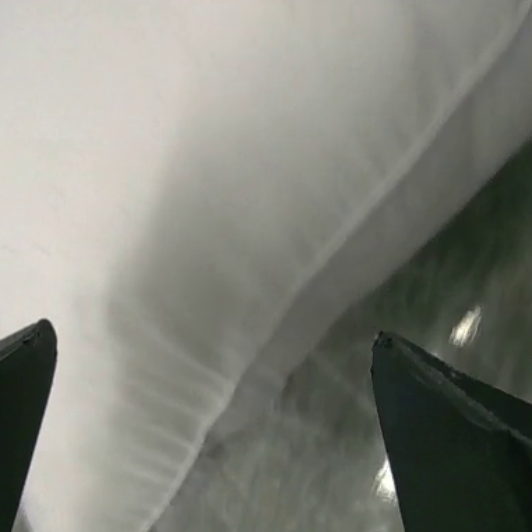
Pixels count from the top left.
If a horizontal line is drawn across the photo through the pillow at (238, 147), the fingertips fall below it.
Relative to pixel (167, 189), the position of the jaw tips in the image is lower.
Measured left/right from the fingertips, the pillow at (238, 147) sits 6mm right.
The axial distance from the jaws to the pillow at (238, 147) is 64mm.
